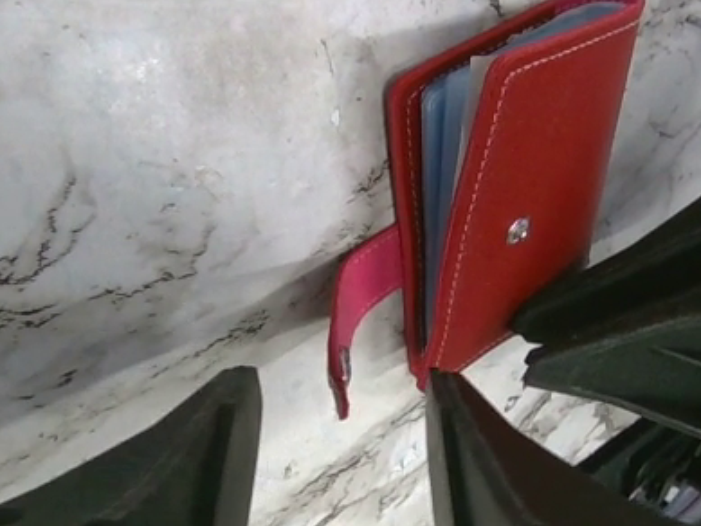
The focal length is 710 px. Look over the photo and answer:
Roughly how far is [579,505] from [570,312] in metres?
0.147

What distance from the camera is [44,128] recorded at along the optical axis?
12.1 cm

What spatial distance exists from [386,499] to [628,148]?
15.5 centimetres

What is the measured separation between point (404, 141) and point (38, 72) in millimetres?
83

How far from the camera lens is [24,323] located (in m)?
0.134

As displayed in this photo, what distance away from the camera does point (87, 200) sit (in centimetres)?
13.1

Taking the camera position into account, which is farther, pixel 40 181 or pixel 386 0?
pixel 386 0

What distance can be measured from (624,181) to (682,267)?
6.4 centimetres

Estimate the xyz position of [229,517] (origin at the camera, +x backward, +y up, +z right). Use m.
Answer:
(-0.128, -0.047, -0.022)

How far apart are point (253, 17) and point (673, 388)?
157 mm

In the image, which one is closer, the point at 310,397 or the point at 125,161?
the point at 125,161

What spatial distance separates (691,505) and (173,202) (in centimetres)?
52.9

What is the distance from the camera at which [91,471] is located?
0.089 meters

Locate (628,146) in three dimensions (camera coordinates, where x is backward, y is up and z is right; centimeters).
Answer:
(-25.3, 4.2, 10.0)

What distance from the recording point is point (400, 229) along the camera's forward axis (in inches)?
7.32

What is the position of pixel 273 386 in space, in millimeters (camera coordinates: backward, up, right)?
(-187, -33, -20)

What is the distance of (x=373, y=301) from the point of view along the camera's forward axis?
0.195 metres

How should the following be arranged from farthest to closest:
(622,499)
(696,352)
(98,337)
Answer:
1. (696,352)
2. (98,337)
3. (622,499)

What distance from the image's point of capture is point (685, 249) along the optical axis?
20.4 centimetres

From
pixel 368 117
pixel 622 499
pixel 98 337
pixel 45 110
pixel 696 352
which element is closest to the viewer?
pixel 622 499

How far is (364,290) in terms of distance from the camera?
0.620 feet

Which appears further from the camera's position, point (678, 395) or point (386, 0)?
point (678, 395)

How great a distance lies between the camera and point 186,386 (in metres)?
0.167
